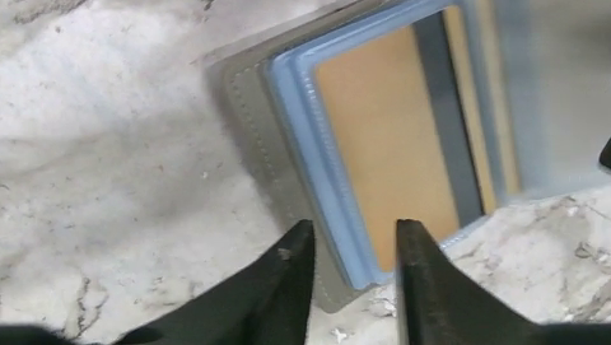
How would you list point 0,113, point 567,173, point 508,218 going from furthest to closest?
point 508,218 > point 567,173 > point 0,113

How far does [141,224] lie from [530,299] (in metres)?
0.188

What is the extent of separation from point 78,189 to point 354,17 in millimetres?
96

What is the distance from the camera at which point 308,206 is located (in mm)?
192

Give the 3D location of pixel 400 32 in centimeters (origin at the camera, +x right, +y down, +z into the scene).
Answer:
(3.0, -4.4, 17.0)

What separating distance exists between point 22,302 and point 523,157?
177 mm

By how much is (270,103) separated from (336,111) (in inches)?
0.80

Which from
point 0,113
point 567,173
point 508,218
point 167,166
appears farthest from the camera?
point 508,218

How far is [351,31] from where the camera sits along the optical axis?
6.52 inches

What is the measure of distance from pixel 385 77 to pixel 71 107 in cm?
9.0

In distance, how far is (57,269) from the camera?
6.80 inches

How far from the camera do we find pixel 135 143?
0.168 meters

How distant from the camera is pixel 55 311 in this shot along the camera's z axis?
0.177 metres

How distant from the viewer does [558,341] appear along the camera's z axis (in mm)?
32

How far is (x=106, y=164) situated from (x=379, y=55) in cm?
8.7

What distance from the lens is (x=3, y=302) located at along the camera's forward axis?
0.171m

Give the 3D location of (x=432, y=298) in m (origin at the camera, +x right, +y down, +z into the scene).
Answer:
(0.021, 0.020, 0.088)

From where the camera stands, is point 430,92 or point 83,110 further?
point 430,92

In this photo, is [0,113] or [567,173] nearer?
[0,113]

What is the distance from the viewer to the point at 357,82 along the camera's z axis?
171mm

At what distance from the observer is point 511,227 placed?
9.40 inches

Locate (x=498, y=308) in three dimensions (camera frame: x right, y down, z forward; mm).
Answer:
(30, 21, 83)
